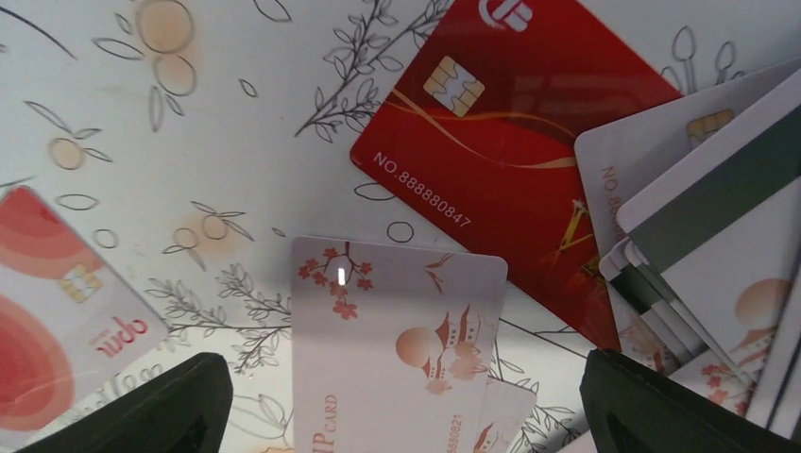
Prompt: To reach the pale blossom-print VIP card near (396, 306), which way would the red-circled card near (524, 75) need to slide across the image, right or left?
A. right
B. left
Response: B

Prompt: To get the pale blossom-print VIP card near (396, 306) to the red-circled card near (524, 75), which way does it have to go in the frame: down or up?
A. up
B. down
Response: A

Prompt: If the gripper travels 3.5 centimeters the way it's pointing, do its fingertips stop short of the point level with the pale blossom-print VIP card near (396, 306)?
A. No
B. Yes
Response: A

